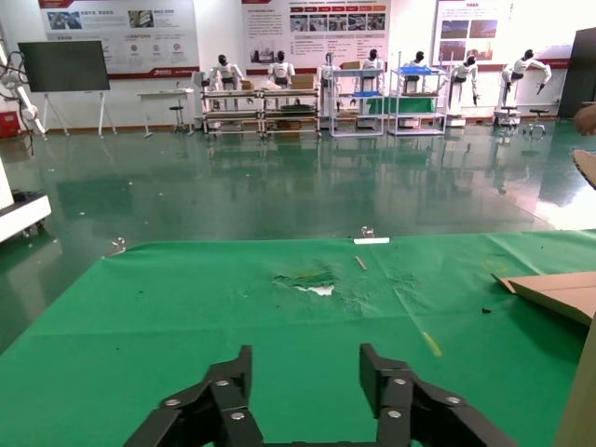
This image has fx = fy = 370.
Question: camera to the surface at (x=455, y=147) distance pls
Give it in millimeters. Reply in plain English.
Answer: The surface at (x=455, y=147) lies at roughly 4415 millimeters from the camera.

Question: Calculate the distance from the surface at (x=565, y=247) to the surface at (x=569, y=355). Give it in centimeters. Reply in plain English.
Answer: The surface at (x=565, y=247) and the surface at (x=569, y=355) are 36 centimeters apart.

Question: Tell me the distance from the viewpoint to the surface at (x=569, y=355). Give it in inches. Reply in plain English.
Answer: From where the picture was taken, the surface at (x=569, y=355) is about 17 inches away.

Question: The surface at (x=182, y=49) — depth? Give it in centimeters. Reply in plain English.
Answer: The surface at (x=182, y=49) lies at roughly 525 centimeters from the camera.

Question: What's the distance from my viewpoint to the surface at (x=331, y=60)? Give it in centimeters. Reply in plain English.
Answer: The surface at (x=331, y=60) appears at a camera distance of 544 centimeters.

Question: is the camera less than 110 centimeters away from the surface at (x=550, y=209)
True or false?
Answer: false

